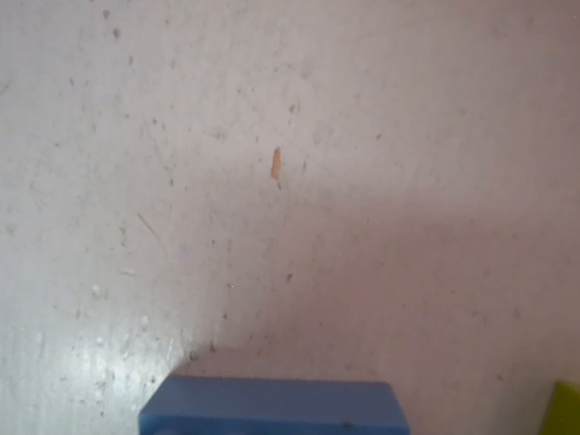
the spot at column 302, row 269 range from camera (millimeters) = 98
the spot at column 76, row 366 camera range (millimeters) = 101
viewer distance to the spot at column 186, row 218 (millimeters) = 98
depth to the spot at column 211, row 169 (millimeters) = 97
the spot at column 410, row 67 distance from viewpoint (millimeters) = 95
